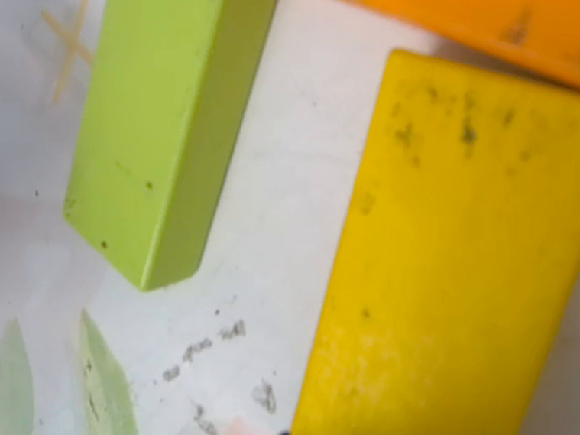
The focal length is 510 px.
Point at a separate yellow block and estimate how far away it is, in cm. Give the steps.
Pixel: (490, 163)
Edge pixels: (332, 275), (553, 337)
Size in pixels = √((553 - 332)² + (337 - 275)²) = 230 px
Actual size ≈ 2.9 cm
Distance from the camera = focal length · actual size / size in pixels = 510 · 2.9 / 230 = 6.4 cm
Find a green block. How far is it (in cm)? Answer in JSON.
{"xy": [189, 10], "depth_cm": 8.9}
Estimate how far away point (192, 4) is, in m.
0.09
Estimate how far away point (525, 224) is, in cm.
6.1
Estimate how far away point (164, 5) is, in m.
0.09
